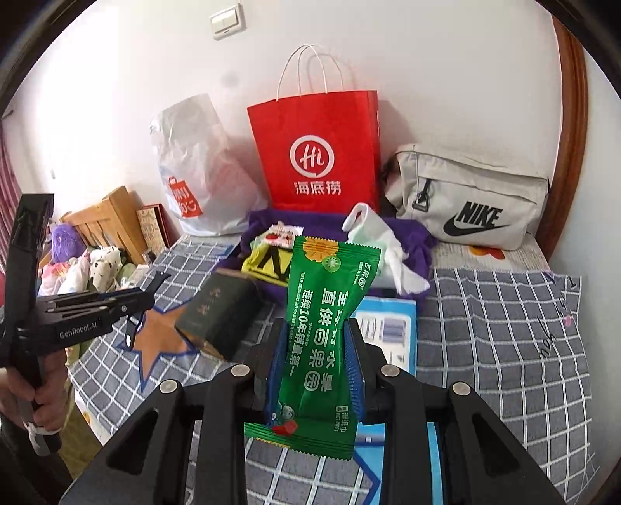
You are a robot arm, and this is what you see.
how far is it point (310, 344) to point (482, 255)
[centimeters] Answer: 42.8 cm.
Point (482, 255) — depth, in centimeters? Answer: 38.3 cm.
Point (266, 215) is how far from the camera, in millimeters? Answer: 508 mm.
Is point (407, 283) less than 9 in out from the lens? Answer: No.
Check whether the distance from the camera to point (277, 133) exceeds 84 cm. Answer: No.
